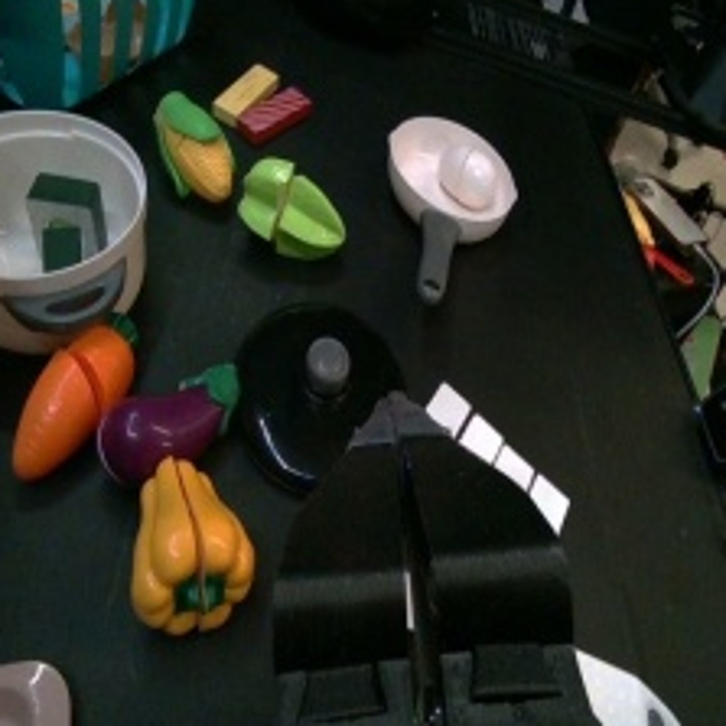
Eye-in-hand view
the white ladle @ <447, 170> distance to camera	434 mm
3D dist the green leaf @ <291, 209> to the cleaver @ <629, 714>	299 mm
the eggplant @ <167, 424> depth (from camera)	257 mm
